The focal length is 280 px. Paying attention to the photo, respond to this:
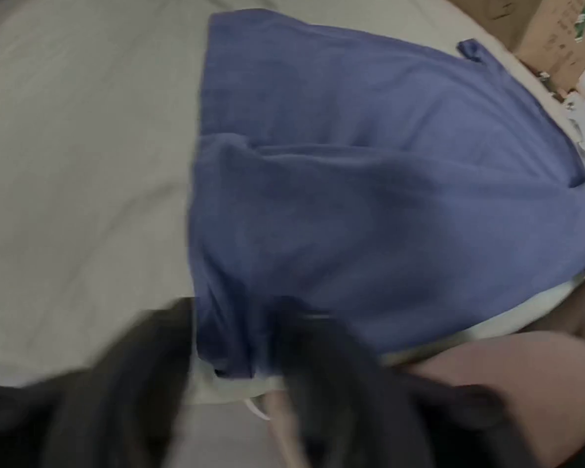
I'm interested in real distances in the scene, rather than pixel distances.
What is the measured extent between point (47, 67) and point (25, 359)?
11.37 inches

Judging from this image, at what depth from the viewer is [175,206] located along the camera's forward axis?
0.161 m

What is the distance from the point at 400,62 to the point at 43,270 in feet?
1.368

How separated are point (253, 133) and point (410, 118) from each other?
0.157 meters

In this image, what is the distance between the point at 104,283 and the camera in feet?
0.435

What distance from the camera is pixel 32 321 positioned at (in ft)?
0.363

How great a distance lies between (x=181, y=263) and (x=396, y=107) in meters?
0.238

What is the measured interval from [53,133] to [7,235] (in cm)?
9.3

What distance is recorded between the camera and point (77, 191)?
147 millimetres

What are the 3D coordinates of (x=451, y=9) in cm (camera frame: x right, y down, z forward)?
(55.6, -65.6, 61.3)

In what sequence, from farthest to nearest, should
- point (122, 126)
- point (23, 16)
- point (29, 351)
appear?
point (23, 16) → point (122, 126) → point (29, 351)

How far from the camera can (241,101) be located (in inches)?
8.30

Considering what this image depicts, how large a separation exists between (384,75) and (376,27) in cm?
15.4

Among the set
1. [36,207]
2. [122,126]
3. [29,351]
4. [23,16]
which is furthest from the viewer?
[23,16]

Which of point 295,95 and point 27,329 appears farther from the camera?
point 295,95

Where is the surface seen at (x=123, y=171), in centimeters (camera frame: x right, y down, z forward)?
(-11.3, -4.0, 16.2)

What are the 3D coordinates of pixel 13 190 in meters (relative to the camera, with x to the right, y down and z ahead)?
(-0.200, -0.022, 0.132)

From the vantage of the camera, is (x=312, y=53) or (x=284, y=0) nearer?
(x=312, y=53)

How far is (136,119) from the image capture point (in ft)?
0.589

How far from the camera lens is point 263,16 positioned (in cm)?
27.6

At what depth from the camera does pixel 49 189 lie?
0.141 metres

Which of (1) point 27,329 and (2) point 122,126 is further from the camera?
(2) point 122,126

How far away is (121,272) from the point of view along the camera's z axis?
13.8 cm
